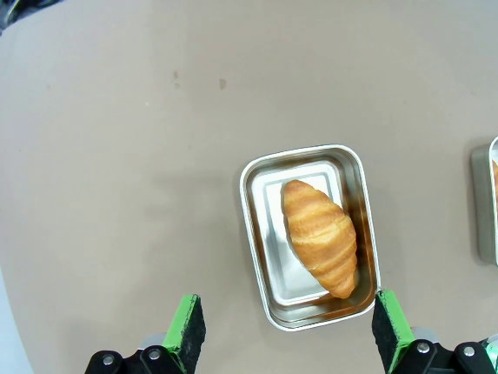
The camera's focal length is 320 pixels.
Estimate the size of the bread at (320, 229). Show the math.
Physical span ≈ 13.1 cm
Edges: (309, 186), (339, 297)
Span in pixels = sqrt((339 - 309)^2 + (297 - 186)^2) = 115 px
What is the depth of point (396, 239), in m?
0.38
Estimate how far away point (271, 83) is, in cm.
35.3
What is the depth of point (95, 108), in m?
0.34
